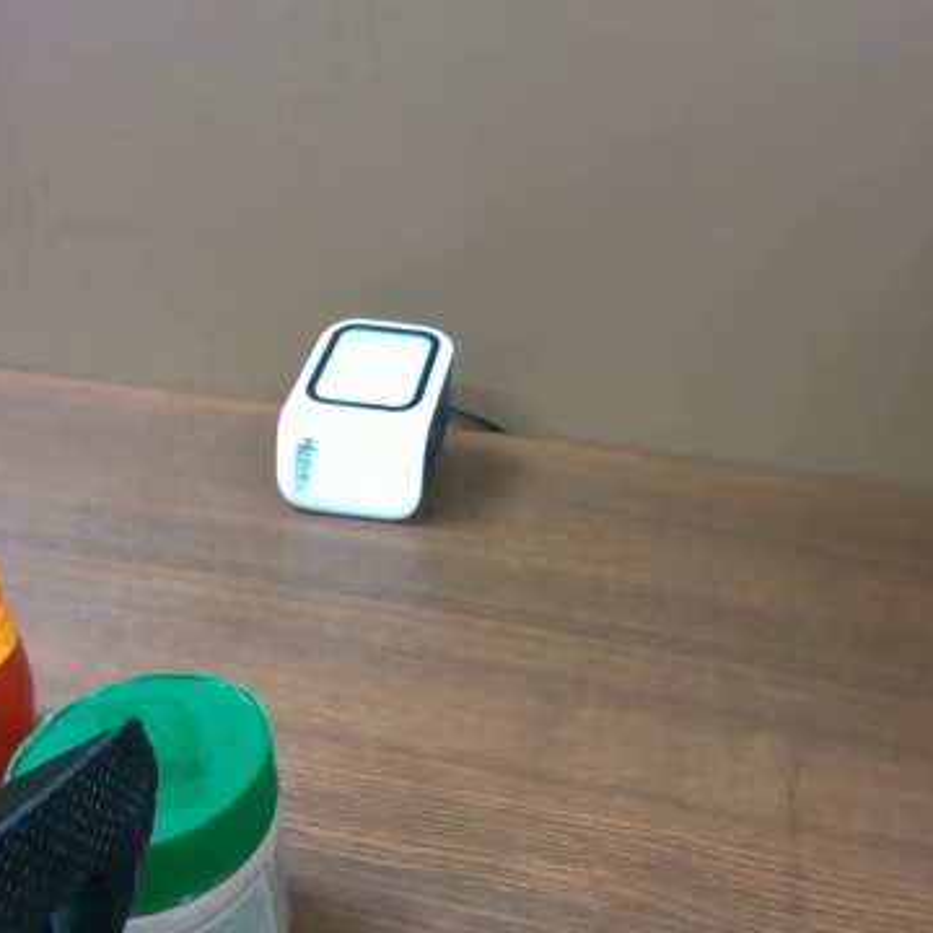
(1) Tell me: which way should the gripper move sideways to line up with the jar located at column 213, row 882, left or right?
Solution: left
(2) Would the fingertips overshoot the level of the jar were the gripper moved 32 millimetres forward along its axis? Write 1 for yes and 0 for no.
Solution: 0
